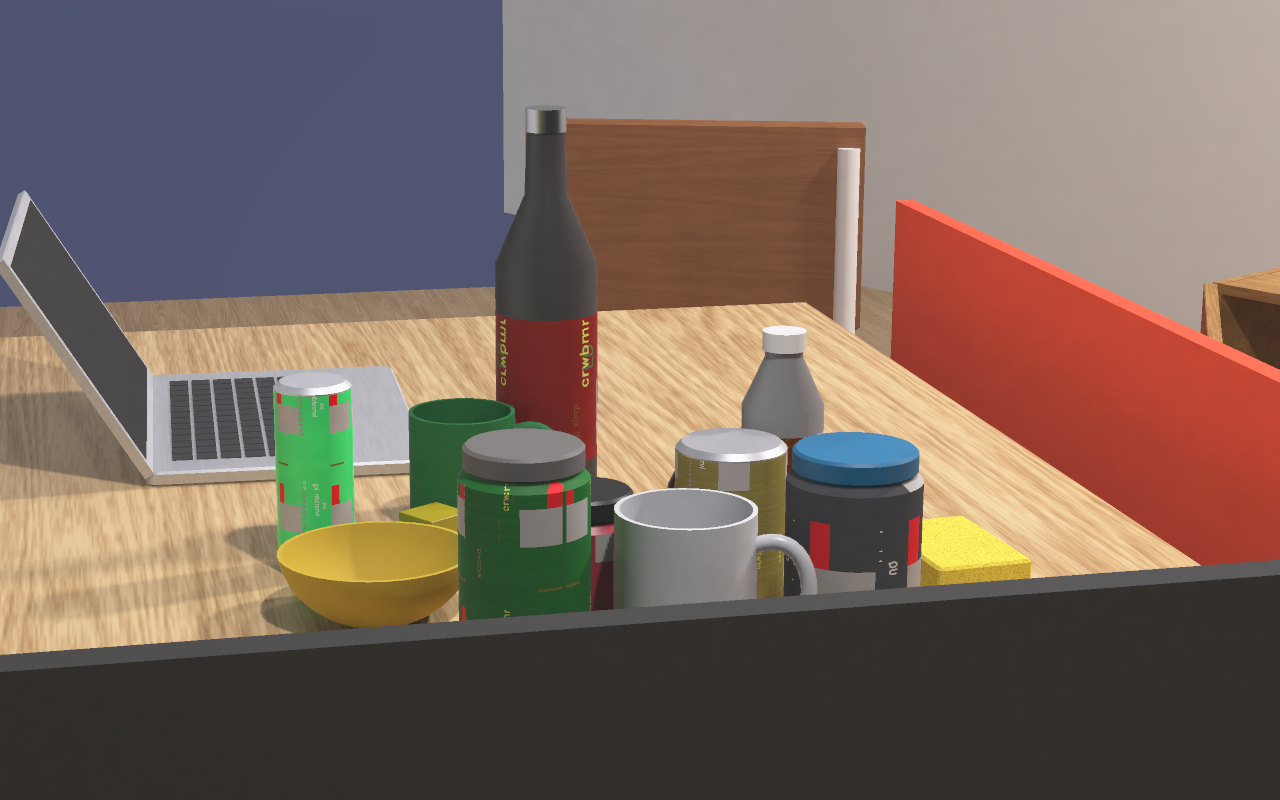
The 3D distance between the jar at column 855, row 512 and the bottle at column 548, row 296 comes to 0.38 meters.
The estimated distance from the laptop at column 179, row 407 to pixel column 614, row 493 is 0.67 meters.
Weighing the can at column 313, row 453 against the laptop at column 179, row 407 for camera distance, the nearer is the can.
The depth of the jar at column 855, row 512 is 1.42 meters.
